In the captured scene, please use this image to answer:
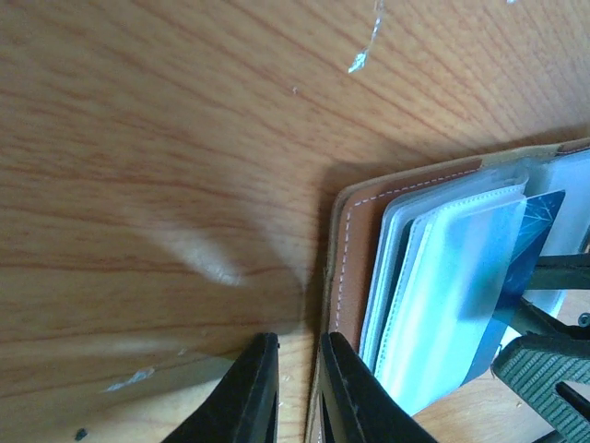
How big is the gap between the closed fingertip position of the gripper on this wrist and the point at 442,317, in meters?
0.049

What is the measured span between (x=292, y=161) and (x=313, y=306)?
0.143ft

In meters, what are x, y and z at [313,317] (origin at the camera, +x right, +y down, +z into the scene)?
(0.006, 0.027, 0.102)

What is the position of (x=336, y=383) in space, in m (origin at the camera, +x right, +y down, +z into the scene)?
(0.008, 0.031, 0.069)

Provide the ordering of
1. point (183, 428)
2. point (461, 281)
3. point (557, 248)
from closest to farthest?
point (183, 428)
point (461, 281)
point (557, 248)

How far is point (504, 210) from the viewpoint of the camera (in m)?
0.104

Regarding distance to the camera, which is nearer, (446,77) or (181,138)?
(181,138)

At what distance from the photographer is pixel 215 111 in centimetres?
6.4

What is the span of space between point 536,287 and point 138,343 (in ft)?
0.457

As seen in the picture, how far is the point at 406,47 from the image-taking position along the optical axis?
81 mm

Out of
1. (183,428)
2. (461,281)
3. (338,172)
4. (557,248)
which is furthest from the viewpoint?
(557,248)

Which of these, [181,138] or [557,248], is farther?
[557,248]

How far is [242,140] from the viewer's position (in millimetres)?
69

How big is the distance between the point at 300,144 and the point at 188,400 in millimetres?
67

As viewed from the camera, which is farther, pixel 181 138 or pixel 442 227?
pixel 442 227

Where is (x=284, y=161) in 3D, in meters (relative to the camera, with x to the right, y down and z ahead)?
(-0.002, -0.013, 0.076)

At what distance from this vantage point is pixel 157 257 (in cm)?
6.9

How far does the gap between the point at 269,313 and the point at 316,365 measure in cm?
3.2

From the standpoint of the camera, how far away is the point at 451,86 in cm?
9.4

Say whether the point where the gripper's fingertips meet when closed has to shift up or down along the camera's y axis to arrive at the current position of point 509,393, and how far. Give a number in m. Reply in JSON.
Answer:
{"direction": "down", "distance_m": 0.091}

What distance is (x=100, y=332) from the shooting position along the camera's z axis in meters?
0.069

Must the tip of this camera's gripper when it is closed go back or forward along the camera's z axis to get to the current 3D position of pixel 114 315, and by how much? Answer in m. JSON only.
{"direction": "back", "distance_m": 0.026}

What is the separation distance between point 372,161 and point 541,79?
74mm

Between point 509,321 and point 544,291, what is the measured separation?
2.9 centimetres

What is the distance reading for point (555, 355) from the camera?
0.100 metres

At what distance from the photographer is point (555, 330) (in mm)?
139

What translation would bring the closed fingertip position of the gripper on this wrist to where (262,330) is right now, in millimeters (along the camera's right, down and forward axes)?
(-9, -7, -2)
